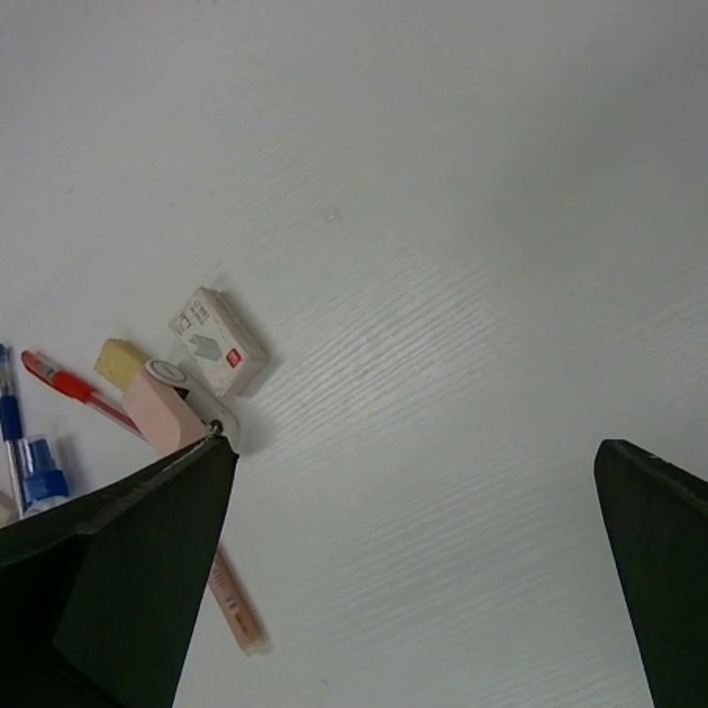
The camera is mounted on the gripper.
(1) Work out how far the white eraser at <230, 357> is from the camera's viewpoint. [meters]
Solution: From where the picture was taken, the white eraser at <230, 357> is about 0.320 m away.
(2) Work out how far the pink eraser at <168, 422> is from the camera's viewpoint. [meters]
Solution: From where the picture was taken, the pink eraser at <168, 422> is about 0.307 m away.
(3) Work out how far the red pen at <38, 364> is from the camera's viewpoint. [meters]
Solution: From where the picture was taken, the red pen at <38, 364> is about 0.390 m away.
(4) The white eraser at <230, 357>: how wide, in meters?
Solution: Side to side, the width of the white eraser at <230, 357> is about 0.032 m.
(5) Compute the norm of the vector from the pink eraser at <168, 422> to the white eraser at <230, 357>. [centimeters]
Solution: Between the pink eraser at <168, 422> and the white eraser at <230, 357>, the distance is 4.5 cm.
